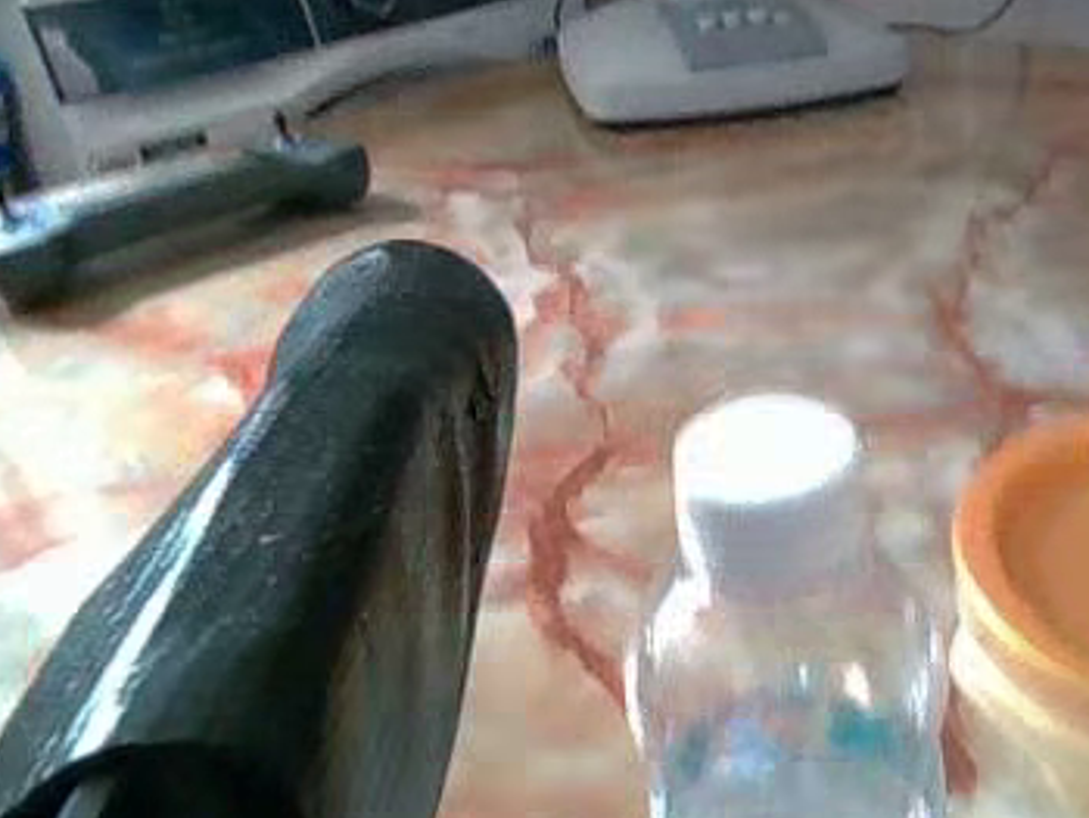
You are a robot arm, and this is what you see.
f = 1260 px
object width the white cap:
3 cm
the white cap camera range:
19 cm
